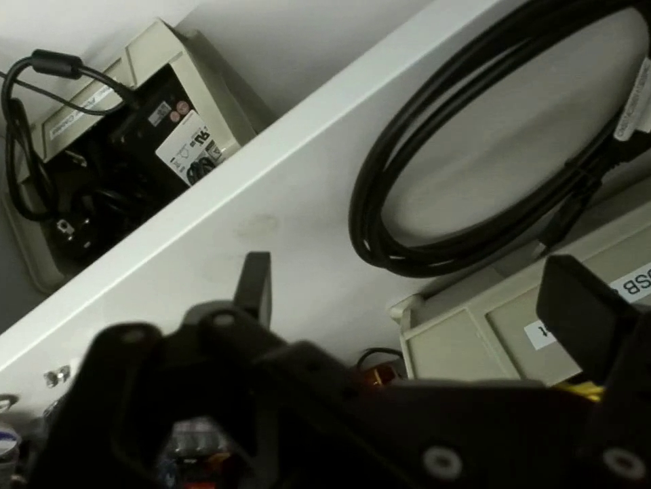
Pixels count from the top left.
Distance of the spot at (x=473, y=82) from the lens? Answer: 17.3 cm
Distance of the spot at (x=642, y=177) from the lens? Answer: 30.5 cm
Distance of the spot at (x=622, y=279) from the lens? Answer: 23.8 cm
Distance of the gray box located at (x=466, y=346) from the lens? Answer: 25.5 cm
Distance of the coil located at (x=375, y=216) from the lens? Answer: 21.3 cm
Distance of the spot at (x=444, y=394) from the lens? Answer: 9.2 cm
